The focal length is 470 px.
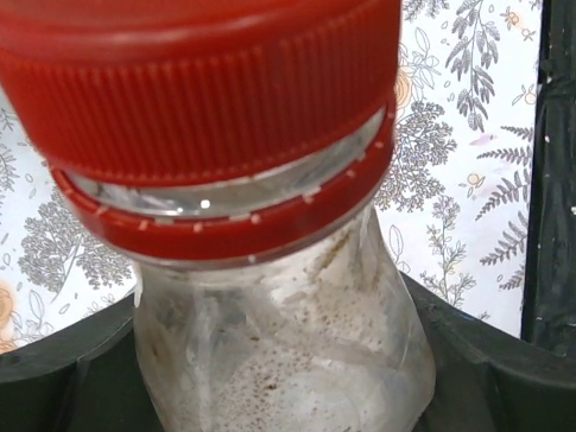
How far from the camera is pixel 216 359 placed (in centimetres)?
7.8

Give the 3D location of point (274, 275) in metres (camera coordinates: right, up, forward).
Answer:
(-0.002, -0.009, 0.073)

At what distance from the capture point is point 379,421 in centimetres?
8.4

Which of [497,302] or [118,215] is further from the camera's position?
[497,302]

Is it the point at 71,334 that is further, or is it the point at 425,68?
the point at 425,68

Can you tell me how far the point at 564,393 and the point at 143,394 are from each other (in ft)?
0.254

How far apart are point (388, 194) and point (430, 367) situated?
0.230m

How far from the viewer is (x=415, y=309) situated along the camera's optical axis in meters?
0.101

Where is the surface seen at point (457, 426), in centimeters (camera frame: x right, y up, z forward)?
(3.1, -3.8, 8.3)

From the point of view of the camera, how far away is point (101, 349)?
0.080 m

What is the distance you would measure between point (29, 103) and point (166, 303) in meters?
0.040

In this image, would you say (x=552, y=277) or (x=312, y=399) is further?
(x=552, y=277)

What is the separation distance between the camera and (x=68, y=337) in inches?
3.38

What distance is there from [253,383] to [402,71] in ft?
0.991

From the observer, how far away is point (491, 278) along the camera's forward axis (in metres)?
0.297

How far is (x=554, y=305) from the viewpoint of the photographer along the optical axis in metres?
0.293

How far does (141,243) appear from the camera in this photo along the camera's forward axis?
63mm

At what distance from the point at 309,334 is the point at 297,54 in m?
0.046

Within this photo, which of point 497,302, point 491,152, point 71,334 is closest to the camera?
point 71,334

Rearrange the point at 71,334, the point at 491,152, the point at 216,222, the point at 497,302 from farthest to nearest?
the point at 491,152, the point at 497,302, the point at 71,334, the point at 216,222

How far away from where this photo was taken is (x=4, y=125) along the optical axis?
0.350 meters

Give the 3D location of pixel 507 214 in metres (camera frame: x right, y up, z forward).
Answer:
(0.146, 0.001, 0.306)
